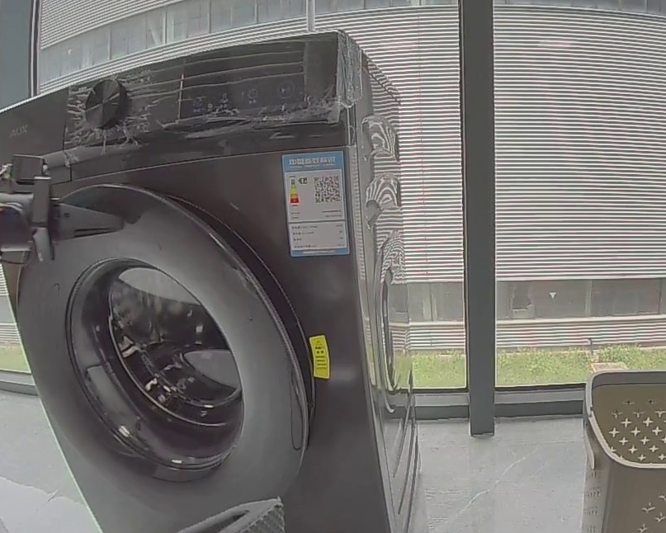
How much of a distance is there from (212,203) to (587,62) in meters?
0.901

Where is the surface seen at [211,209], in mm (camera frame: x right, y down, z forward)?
(-138, -63, 500)

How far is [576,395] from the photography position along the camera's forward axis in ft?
3.322

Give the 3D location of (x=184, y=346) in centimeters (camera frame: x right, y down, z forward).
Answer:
(-21.3, 10.9, 61.8)

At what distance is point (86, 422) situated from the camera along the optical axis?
651 millimetres

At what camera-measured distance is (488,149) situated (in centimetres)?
86.7

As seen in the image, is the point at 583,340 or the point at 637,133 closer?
the point at 637,133

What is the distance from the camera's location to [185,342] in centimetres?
61.5

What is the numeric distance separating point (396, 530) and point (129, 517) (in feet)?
1.563

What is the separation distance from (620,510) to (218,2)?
56.16 inches

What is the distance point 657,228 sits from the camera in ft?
2.873

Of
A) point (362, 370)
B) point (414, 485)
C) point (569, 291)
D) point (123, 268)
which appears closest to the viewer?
point (362, 370)

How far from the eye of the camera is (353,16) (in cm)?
102.4

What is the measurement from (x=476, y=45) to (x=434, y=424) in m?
0.953

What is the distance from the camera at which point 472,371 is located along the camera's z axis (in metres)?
0.992

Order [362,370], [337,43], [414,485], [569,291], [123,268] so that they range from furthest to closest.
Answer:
[569,291]
[414,485]
[123,268]
[362,370]
[337,43]

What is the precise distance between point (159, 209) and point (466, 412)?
0.914 meters

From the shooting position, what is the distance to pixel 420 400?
3.669 ft

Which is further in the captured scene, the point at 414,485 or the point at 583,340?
the point at 583,340

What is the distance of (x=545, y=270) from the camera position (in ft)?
3.223

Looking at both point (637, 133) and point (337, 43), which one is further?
point (637, 133)

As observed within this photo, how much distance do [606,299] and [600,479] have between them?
67.4 cm

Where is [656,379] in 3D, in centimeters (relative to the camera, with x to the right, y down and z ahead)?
(51.5, 18.7, 55.1)
